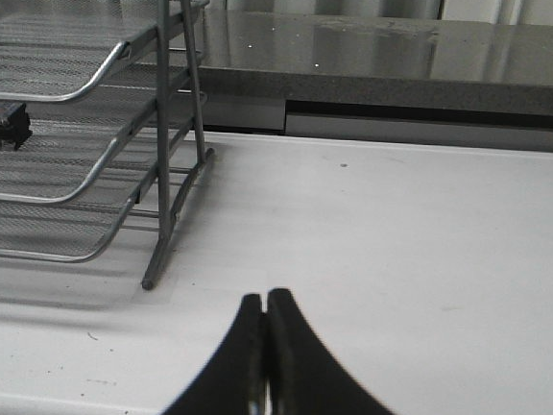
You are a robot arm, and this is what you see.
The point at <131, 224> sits 46.9 cm from the camera.
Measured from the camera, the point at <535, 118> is 66.0 cm away.
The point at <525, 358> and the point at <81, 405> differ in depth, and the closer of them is the point at <81, 405>.
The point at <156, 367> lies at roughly 32.1 cm from the camera.
